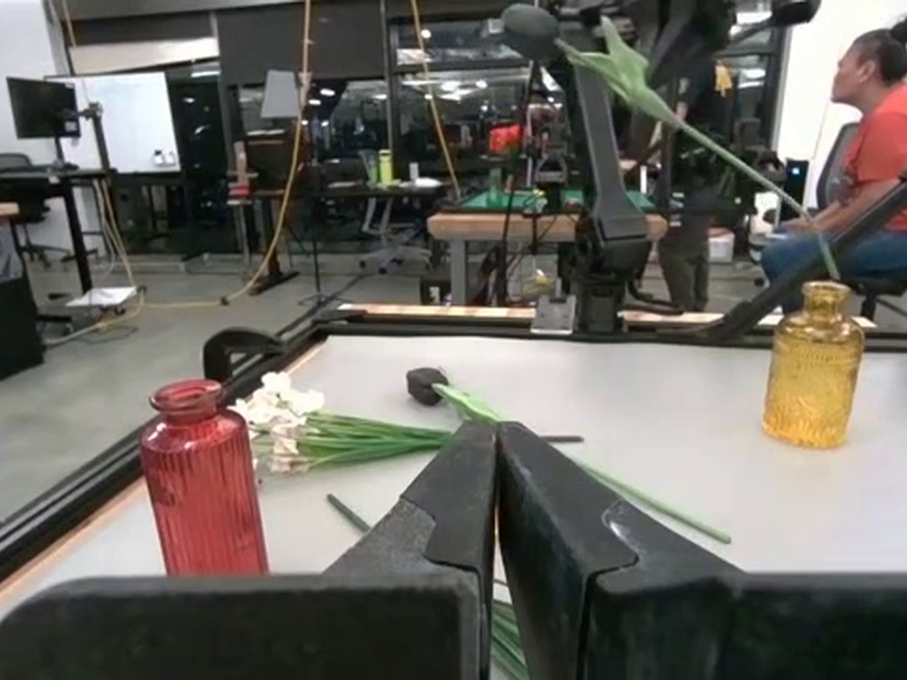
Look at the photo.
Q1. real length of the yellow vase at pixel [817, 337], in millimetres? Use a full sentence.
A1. Along its longest axis, the yellow vase at pixel [817, 337] measures 132 millimetres.

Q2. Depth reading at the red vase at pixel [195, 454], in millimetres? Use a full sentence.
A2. From the lens, the red vase at pixel [195, 454] is about 288 millimetres away.

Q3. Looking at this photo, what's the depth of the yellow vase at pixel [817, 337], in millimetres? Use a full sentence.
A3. The yellow vase at pixel [817, 337] has a depth from the camera of 472 millimetres.

